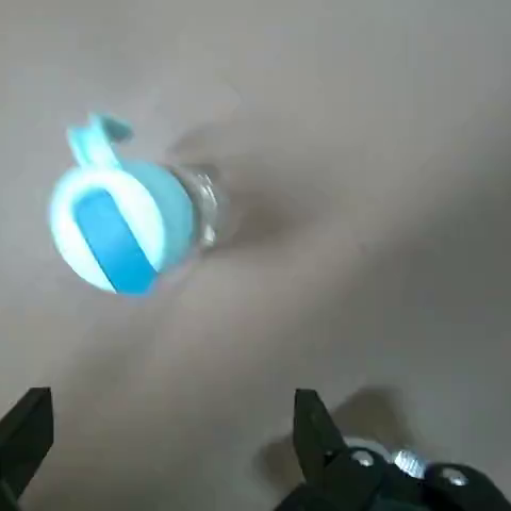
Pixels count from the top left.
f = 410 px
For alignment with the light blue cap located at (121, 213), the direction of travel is left.
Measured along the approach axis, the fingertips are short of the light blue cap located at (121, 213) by 1.5in.
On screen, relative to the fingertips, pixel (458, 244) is higher.
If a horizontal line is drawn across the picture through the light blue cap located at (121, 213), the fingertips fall below it.
